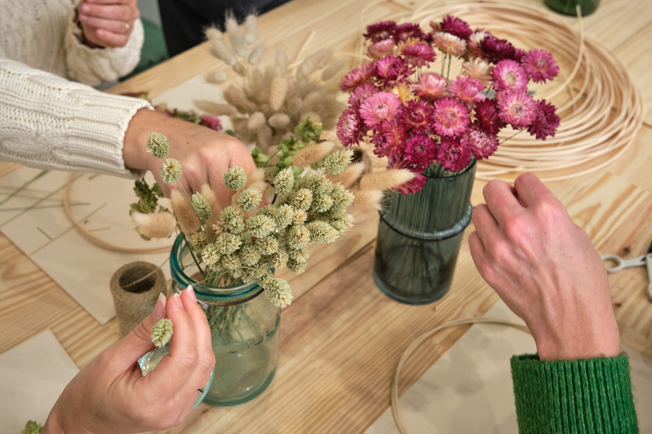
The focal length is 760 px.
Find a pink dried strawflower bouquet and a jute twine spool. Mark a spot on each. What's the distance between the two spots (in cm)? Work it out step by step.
Pink dried strawflower bouquet: pixel (442, 101), depth ~ 68.4 cm
Jute twine spool: pixel (136, 292), depth ~ 75.7 cm
Gap in the image plane ~ 34.6 cm
Depth gap = 75.7 - 68.4 = 7.3 cm
Distance = sqrt(gap in the image plane**2 + depth gap**2) = sqrt(34.6**2 + 7.3**2) = 35.4 cm
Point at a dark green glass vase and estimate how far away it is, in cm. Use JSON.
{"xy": [423, 236], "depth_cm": 77.4}
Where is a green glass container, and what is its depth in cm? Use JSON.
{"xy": [233, 331], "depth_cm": 70.2}
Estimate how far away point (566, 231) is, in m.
0.682
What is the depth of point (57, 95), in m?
0.815
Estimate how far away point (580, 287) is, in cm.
66.6
